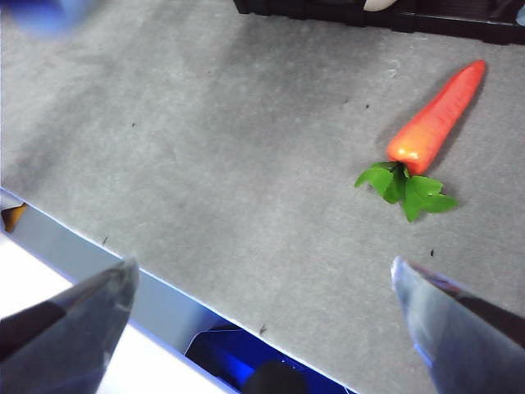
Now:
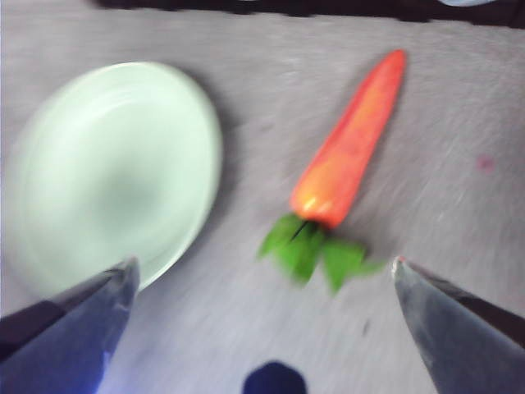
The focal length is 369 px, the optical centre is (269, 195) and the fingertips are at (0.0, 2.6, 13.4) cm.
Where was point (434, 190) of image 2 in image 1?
[499, 161]
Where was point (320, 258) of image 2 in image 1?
[403, 194]
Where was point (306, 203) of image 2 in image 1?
[400, 150]
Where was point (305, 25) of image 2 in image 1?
[406, 38]
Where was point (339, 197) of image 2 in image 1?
[426, 149]
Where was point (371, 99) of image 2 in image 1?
[458, 87]
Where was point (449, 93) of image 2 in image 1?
[519, 96]
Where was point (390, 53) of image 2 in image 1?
[475, 61]
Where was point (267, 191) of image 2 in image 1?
[363, 149]
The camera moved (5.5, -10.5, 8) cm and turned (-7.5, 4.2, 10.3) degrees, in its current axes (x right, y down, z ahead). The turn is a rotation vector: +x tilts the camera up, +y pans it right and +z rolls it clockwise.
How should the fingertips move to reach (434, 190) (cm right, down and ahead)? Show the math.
In image 1: (499, 161)
Lens distortion: small
With the camera's turn undone = (499, 161) rotated by (7.5, -4.2, -10.3) degrees = (455, 76)
Parallax in y = 76 - 190 = -114 px
Pixels from centre = 76 - 195 = -119 px
Depth = (focal length * move down - pixels from centre * move ahead) / parallax = (369 * (-10.5) - (-119) * 8) / (-114) = (-3874.5 - (-952)) / (-114) = -2922.5 / (-114) = 25.6 cm
Right of the camera = (x - centre x) * depth / focal length = (434 - 269) * 25.6 / 369 = 11.4 cm
Down from the camera = (y - centre y) * depth / focal length = (190 - 195) * 25.6 / 369 = -0.3 cm
Offset = (right, down, depth) - fingertips = (11.4, -0.3, 25.6) - (0.0, 2.6, 13.4) = (11.4, -2.9, 12.2) cm
Would the fingertips close on that exact spot? no
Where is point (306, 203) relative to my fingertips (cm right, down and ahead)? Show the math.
In image 1: (400, 150)
Lens distortion: small
With the camera's turn undone = (400, 150) rotated by (7.5, -4.2, -10.3) degrees = (359, 81)
Parallax in y = 81 - 203 = -122 px
Pixels from centre = 81 - 195 = -114 px
Depth = (focal length * move down - pixels from centre * move ahead) / parallax = (369 * (-10.5) - (-114) * 8) / (-122) = (-3874.5 - (-912)) / (-122) = -2962.5 / (-122) = 24.3 cm
Right of the camera = (x - centre x) * depth / focal length = (306 - 269) * 24.3 / 369 = 2.4 cm
Down from the camera = (y - centre y) * depth / focal length = (203 - 195) * 24.3 / 369 = 0.5 cm
Offset = (right, down, depth) - fingertips = (2.4, 0.5, 24.3) - (0.0, 2.6, 13.4) = (2.4, -2.1, 10.9) cm
Would the fingertips close on that exact spot? no
